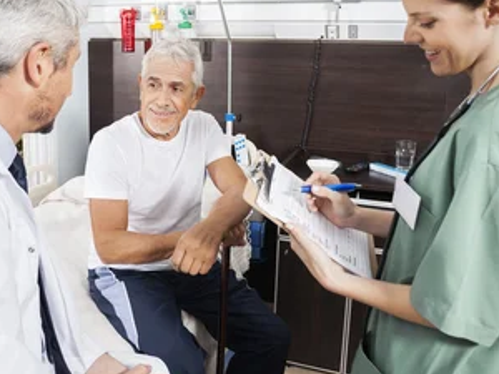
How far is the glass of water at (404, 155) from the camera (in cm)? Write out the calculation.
Opposite edges: (407, 139), (404, 171)
Real span ≈ 14.9 cm
Span in the image = √((407 - 404)² + (171 - 139)²) = 32 px
Focal length ≈ 500 px
Distance from the camera = focal length × real span / span in the image = 500 × 14.9 / 32 = 232.8 cm
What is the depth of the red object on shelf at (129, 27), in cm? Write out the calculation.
Opposite edges: (128, 7), (128, 53)
Real span ≈ 24.4 cm
Span in the image = 53 - 7 = 46 px
Distance from the camera = focal length × real span / span in the image = 500 × 24.4 / 46 = 265.2 cm
